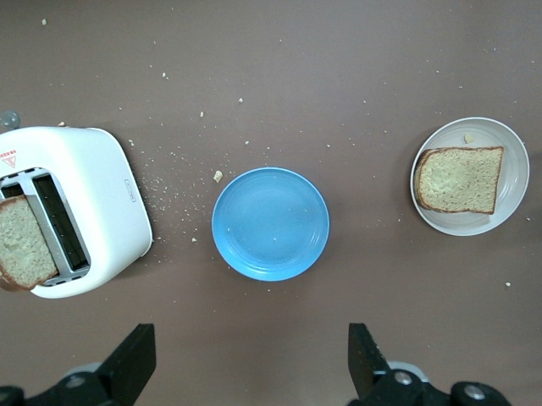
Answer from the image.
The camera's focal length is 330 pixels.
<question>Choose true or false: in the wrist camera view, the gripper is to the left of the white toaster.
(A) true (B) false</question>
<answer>B</answer>
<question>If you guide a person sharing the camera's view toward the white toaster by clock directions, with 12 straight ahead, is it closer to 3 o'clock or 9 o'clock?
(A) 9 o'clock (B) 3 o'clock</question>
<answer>A</answer>
